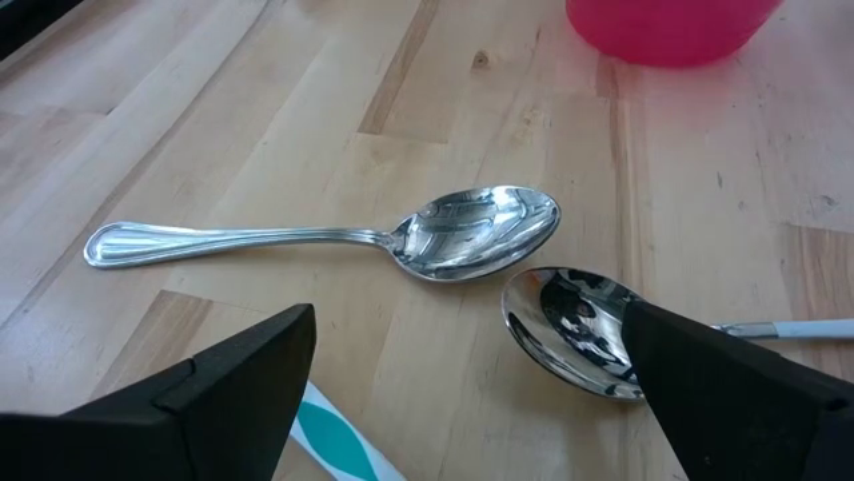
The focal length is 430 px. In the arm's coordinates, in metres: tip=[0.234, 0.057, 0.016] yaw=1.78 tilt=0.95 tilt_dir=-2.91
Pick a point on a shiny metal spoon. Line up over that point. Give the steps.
Shiny metal spoon: pixel (475, 231)
Going straight down, the gripper lands at: (467, 369)
Gap right in the image: about 0.005 m
Gap up in the image: about 0.043 m
Image right, in the arm's axes = (cos(yaw), sin(yaw)) = (cos(1.78), sin(1.78)) = (-0.208, 0.978)
Image up, in the arm's axes = (-sin(yaw), cos(yaw)) = (-0.978, -0.208)
Move = gap right * image right + gap up * image up = 0.005 * (-0.208, 0.978) + 0.043 * (-0.978, -0.208) = (-0.043, -0.004) m
Target = tip + move = (0.234, 0.057) + (-0.043, -0.004) = (0.191, 0.053) m
Distance to move = sqrt((-0.043)^2 + (-0.004)^2) = 0.043 m
Lined up before the move (within 0.02 m)? 0.043 >= 0.02, so no
